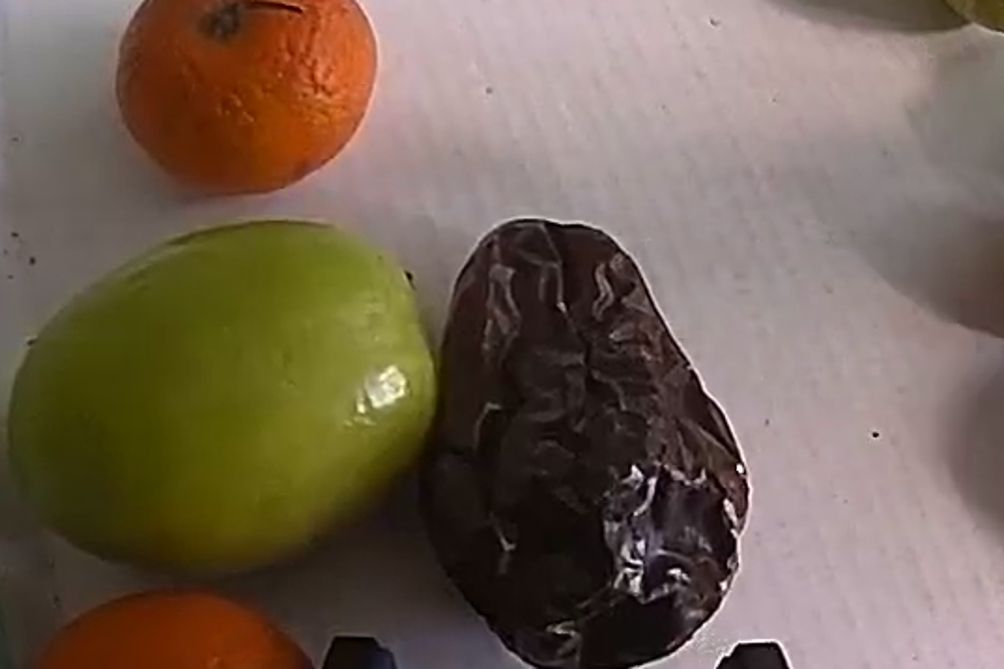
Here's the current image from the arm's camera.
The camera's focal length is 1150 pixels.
Let me know whether the dark wrinkled date at 580,473 exceeds 80 millimetres in width.
No.
how long is the thing, the dark wrinkled date at 580,473
(in millimeters)
52
